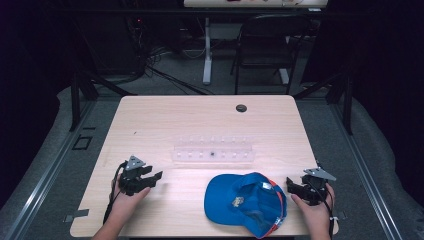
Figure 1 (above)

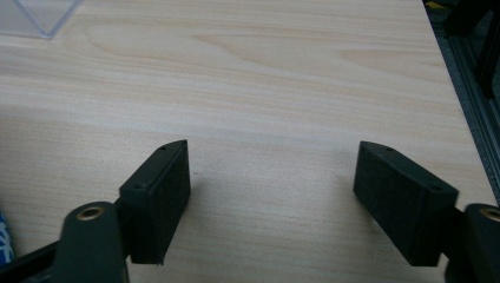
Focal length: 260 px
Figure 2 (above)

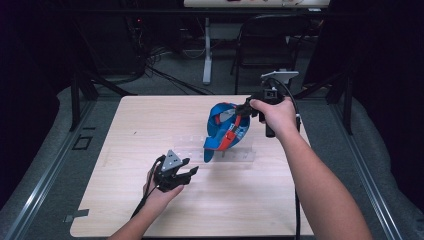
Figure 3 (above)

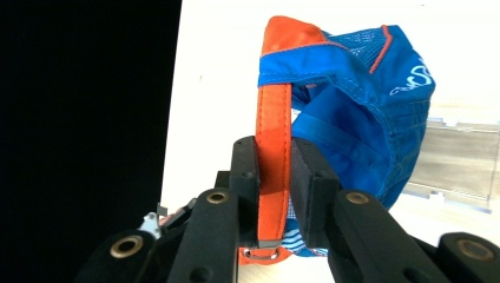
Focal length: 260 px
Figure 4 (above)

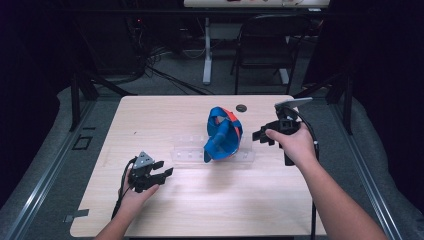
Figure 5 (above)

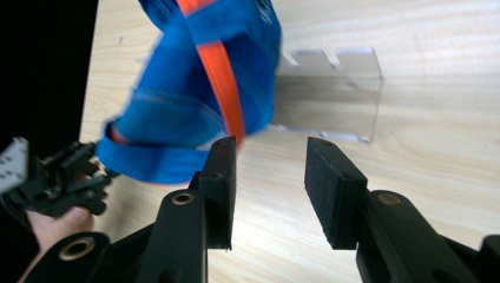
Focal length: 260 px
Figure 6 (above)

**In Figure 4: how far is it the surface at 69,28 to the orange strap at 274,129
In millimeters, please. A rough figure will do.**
916

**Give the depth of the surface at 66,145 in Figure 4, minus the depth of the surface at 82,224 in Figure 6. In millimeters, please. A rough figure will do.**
484

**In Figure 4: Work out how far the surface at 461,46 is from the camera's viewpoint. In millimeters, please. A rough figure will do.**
249

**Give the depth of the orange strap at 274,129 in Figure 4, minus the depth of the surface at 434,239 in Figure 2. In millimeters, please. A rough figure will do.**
46

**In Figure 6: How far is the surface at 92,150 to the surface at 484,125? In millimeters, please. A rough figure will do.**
441

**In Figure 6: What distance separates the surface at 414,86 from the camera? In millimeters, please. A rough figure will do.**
223

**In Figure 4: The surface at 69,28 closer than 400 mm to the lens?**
no

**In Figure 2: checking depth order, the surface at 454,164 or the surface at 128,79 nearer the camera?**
surface at 454,164

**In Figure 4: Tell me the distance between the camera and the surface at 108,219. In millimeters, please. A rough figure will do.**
978

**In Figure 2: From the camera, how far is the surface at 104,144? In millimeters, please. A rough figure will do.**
118

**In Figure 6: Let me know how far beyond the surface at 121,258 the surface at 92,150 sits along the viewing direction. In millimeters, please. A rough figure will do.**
305

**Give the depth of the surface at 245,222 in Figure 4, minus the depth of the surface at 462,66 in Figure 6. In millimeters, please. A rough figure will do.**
-127

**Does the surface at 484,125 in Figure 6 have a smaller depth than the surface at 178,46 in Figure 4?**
yes

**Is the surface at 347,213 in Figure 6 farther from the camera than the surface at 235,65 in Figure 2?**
no

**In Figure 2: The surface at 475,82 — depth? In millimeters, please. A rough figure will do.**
948

